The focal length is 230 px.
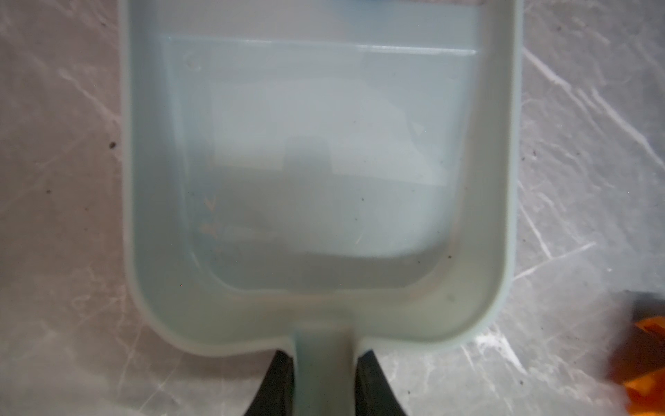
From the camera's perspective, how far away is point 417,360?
0.346 feet

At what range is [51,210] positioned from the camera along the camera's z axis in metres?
0.09

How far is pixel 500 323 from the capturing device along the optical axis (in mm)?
105

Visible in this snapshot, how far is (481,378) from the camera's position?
0.356 ft

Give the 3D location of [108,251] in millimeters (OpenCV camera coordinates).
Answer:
(-85, 18, 92)

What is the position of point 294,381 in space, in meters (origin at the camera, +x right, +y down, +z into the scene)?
(-0.009, 0.052, 0.073)

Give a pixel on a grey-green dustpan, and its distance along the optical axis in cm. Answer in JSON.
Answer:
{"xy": [316, 180], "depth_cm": 9.1}

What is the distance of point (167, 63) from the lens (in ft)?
0.28

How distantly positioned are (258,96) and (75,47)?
6.5cm

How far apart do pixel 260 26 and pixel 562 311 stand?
0.17 m

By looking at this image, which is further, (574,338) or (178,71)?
(574,338)

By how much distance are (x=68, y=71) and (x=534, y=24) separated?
0.570ft

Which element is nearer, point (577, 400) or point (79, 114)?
point (79, 114)

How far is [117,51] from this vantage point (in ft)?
0.27

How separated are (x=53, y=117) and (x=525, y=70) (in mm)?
179

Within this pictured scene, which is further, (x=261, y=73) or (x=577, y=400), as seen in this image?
(x=577, y=400)

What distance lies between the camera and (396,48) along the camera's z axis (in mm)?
88

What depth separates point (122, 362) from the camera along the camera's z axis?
0.321 feet
